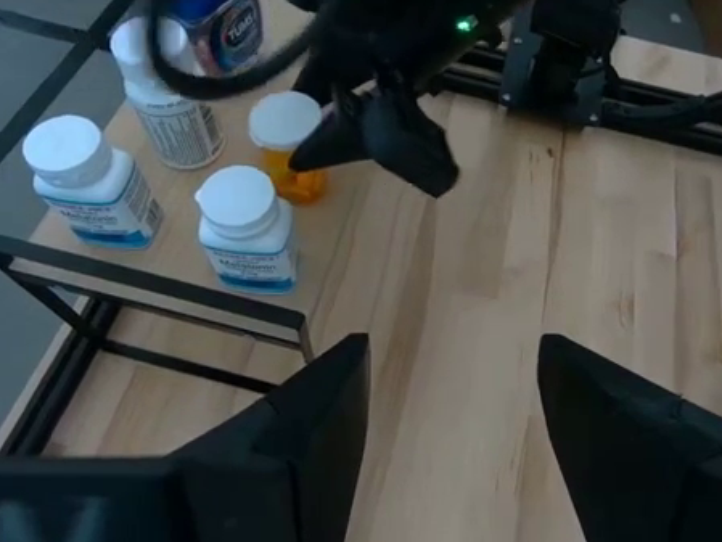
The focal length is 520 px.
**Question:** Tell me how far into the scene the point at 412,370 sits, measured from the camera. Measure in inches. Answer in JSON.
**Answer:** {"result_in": 18.7}

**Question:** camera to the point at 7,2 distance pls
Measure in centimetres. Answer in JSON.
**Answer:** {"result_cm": 200.9}

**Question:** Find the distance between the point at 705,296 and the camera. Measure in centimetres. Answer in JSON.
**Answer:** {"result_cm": 50.9}

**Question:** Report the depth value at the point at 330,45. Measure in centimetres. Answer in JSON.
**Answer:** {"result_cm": 31.4}

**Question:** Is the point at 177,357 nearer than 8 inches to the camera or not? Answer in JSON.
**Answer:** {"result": false}

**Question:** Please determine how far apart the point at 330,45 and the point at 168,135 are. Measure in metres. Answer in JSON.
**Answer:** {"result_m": 0.128}

